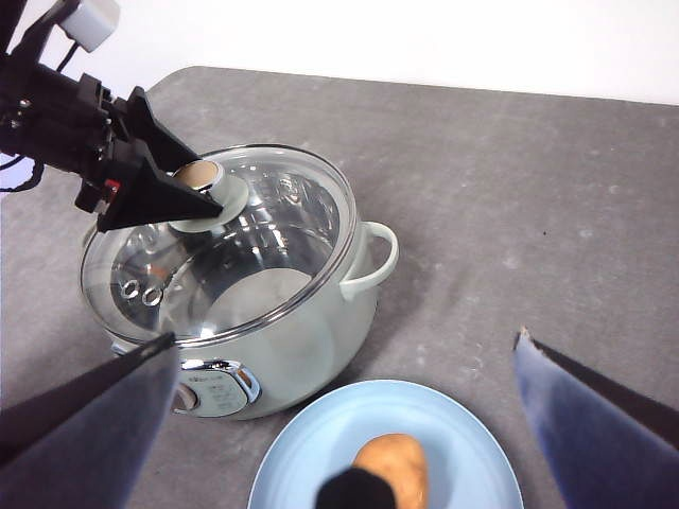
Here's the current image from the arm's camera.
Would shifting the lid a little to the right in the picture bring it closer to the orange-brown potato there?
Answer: yes
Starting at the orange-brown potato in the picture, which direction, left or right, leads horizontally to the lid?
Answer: left
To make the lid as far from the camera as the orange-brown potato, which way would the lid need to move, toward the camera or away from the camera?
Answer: toward the camera
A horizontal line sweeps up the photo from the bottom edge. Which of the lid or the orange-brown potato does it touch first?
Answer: the orange-brown potato
